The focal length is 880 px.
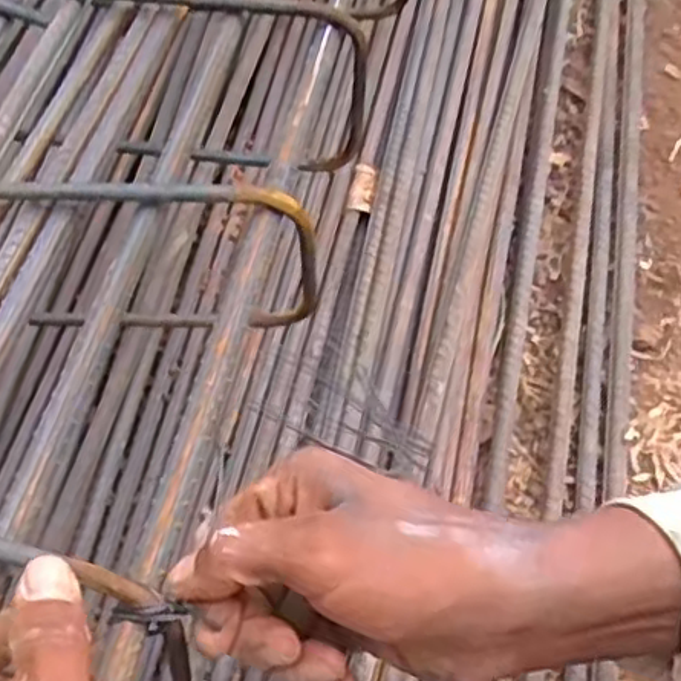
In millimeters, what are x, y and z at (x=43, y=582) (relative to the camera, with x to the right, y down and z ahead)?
(-88, 72, 254)

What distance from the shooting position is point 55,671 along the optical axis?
23.1 centimetres

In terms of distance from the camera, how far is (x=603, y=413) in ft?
2.058

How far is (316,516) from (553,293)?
0.464 metres

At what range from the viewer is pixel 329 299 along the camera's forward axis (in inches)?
25.27

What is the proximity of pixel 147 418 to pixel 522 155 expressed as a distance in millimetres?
389

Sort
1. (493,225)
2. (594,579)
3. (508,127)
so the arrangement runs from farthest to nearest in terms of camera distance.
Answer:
(508,127) > (493,225) > (594,579)

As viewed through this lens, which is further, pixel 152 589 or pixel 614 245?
pixel 614 245

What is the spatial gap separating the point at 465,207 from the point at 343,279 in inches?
4.46

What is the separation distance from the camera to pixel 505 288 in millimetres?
680

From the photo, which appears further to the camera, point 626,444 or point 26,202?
point 626,444

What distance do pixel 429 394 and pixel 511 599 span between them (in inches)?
12.30

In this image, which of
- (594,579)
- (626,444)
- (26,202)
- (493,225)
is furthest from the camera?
(493,225)

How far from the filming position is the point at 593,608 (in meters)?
0.285

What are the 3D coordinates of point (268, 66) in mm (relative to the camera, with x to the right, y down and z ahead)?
(-58, -219, 709)

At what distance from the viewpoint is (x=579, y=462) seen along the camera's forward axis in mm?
613

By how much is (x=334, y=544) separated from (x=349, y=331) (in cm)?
36.6

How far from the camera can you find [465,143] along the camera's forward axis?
73.8cm

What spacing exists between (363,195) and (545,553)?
1.491 feet

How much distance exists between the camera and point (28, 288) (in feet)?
1.215

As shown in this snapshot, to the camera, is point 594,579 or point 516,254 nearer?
point 594,579

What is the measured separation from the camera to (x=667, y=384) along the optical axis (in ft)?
2.145

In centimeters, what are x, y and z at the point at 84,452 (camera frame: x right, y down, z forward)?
(-16.7, 7.3, 56.3)
